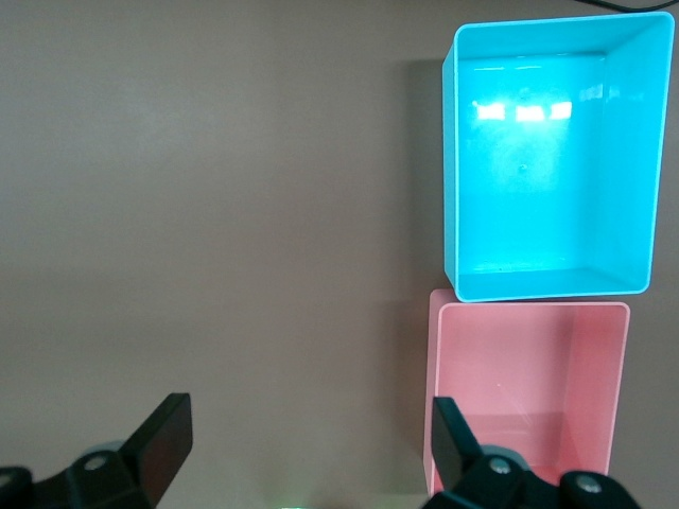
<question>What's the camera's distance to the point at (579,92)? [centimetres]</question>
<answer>Roughly 55.5 cm</answer>
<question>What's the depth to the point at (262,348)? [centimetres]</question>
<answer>Roughly 62.6 cm</answer>
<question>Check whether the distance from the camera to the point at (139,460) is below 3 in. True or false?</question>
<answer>False</answer>
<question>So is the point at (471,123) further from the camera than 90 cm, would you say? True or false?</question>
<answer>False</answer>
